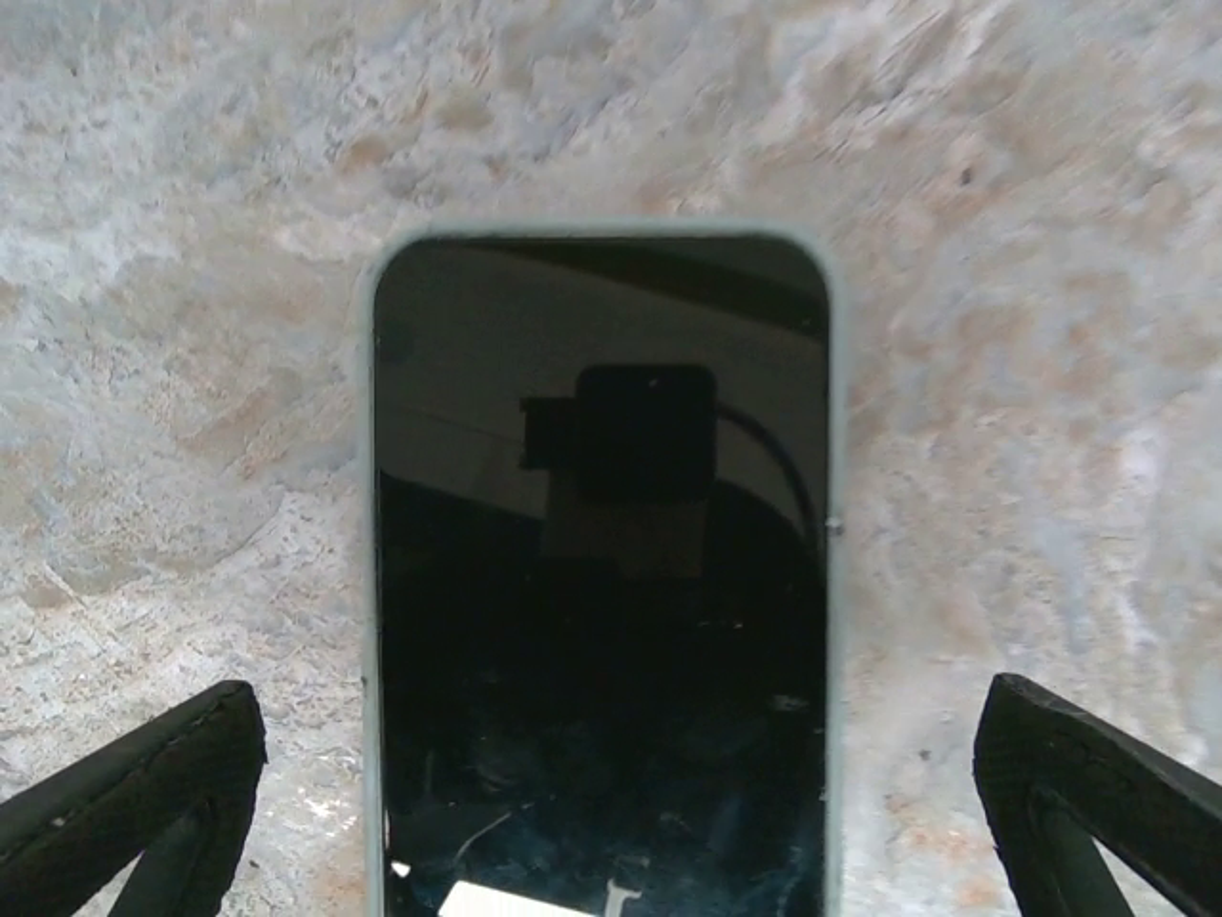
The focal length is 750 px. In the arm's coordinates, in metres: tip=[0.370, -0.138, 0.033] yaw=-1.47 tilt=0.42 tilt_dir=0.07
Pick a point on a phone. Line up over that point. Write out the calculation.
Phone: at (600, 667)
Spot straight below the gripper: (615, 651)
Gap right in the picture ≈ -0.002 m
Gap up in the picture ≈ -0.003 m
Picture right, in the arm's axes = (cos(yaw), sin(yaw)) = (cos(-1.47), sin(-1.47)) = (0.101, -0.995)
Picture up, in the arm's axes = (-sin(yaw), cos(yaw)) = (0.995, 0.101)
Move = gap right × picture right + gap up × picture up = -0.002 × (0.101, -0.995) + (-0.003) × (0.995, 0.101) = (-0.003, 0.002) m
Target = tip + move = (0.370, -0.138) + (-0.003, 0.002) = (0.367, -0.136) m
Length of the move = √((-0.003)² + 0.002²) = 0.004 m
Lined up already (within 0.02 m)? 0.004 < 0.02, so yes
